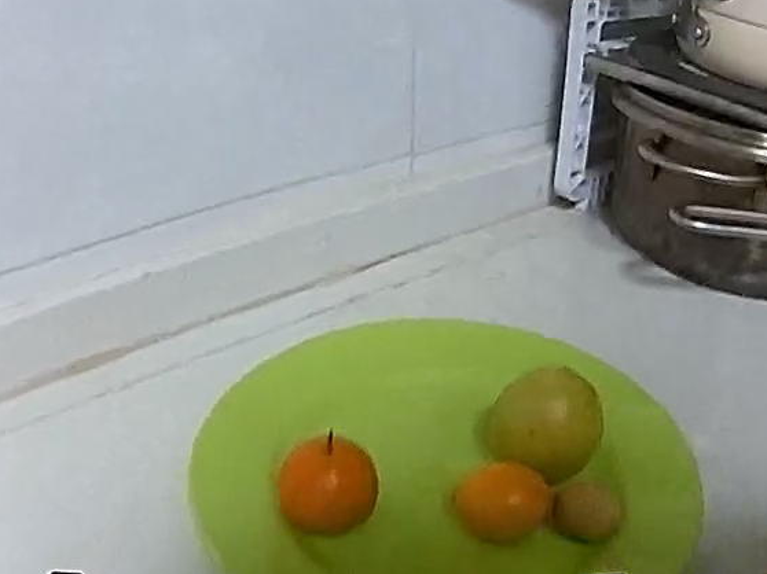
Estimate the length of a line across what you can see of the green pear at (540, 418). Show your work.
True size ≈ 4.8 cm
Opposite edges: (499, 395), (597, 449)
Size in pixels = √((597 − 499)² + (449 − 395)²) = 112 px
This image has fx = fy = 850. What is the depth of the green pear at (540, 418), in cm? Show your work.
Distance from the camera = focal length × true size ÷ size in pixels = 850 × 4.8 ÷ 112 = 36.4 cm
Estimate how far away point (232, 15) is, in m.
0.42
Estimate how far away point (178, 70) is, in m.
0.42
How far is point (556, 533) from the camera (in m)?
0.34
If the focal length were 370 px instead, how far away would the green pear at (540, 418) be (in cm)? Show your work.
Distance from the camera = focal length × true size ÷ size in pixels = 370 × 4.8 ÷ 112 = 15.9 cm
